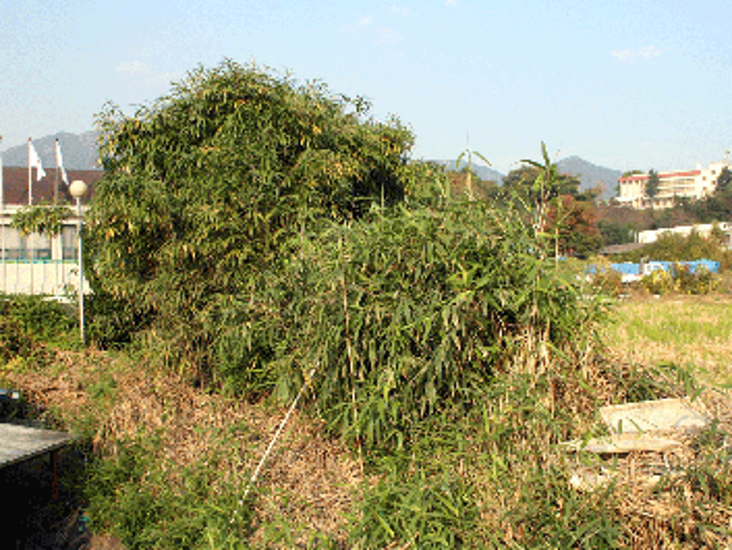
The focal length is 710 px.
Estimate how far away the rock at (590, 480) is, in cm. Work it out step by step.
Opposite edges: (568, 480), (610, 482)
Physical size ~ 30.0 cm
Size in the image = sqrt((610 - 568)**2 + (482 - 480)**2) = 42 px
Distance = focal length * physical size / size in the image = 710 * 30.0 / 42 = 507.1 cm
